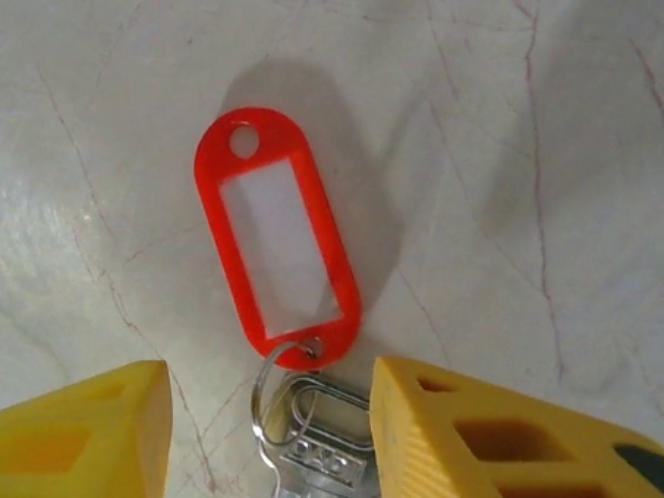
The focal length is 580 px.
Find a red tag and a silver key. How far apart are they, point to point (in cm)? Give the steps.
Red tag: at (264, 202), depth ≈ 10.5 cm
Silver key: at (323, 465), depth ≈ 10.6 cm
Gap across the image ≈ 5.0 cm
Depth gap = 10.6 - 10.5 = 0.1 cm
Straight-line distance = sqrt(gap across the image^2 + depth gap^2) = sqrt(5.0^2 + 0.1^2) = 5.0 cm
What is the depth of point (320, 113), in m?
0.103
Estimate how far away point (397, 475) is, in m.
0.076
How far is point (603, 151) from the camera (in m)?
0.092
